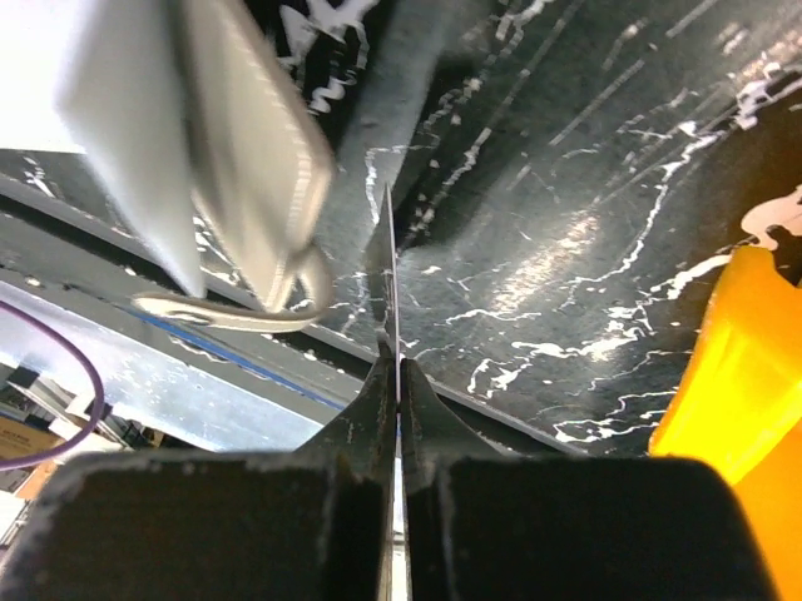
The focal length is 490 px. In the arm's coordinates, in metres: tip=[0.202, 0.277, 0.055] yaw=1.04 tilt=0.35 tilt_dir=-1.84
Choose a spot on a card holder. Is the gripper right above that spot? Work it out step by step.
Card holder: pixel (201, 137)
Going straight down, the gripper lands at: (447, 253)
Offset right in the image ≈ -0.062 m
Offset up in the image ≈ 0.054 m
Image right, in the arm's axes = (cos(yaw), sin(yaw)) = (cos(1.04), sin(1.04)) = (0.506, 0.862)
Image up, in the arm's axes = (-sin(yaw), cos(yaw)) = (-0.862, 0.506)
Move = offset right · image right + offset up · image up = -0.062 · (0.506, 0.862) + 0.054 · (-0.862, 0.506) = (-0.078, -0.026) m
Target = tip + move = (0.202, 0.277) + (-0.078, -0.026) = (0.124, 0.251) m
Length of the move = √((-0.078)² + (-0.026)²) = 0.082 m
Lined up (within 0.02 m)? 0.082 ≥ 0.02, so no
